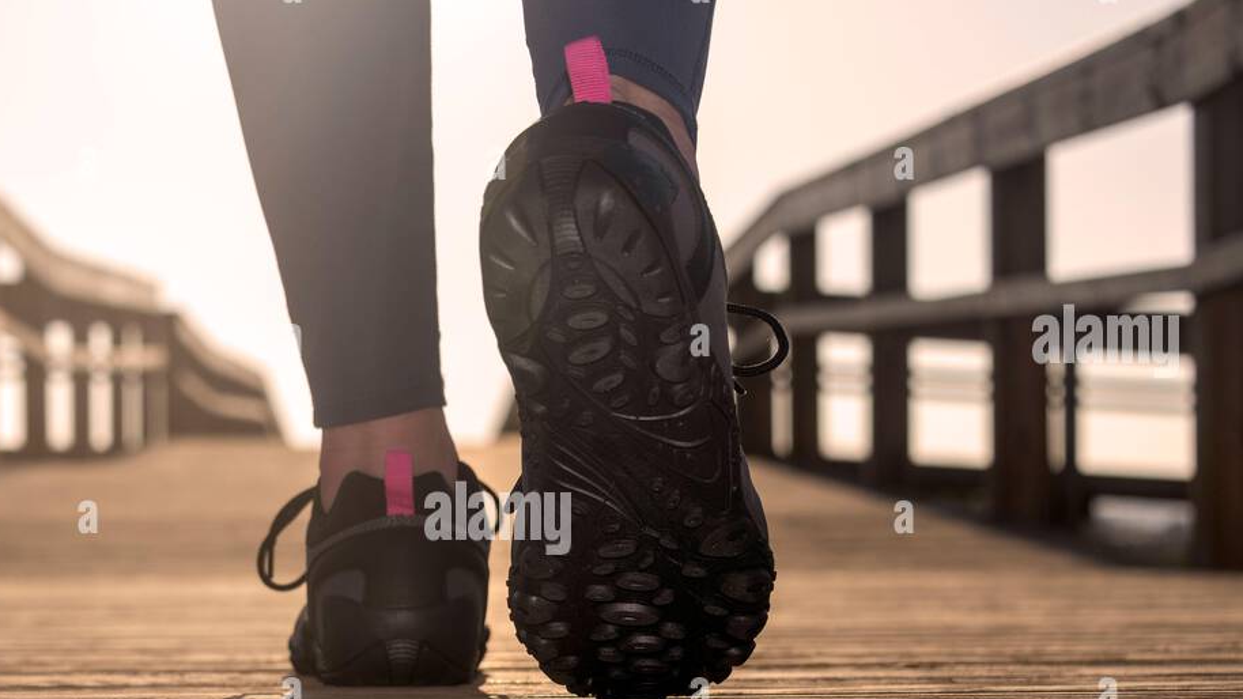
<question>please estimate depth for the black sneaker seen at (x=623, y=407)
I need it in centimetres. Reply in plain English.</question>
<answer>The distance between the lens and the black sneaker seen at (x=623, y=407) is 105.0 cm.</answer>
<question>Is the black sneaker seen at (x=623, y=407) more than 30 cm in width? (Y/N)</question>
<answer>N</answer>
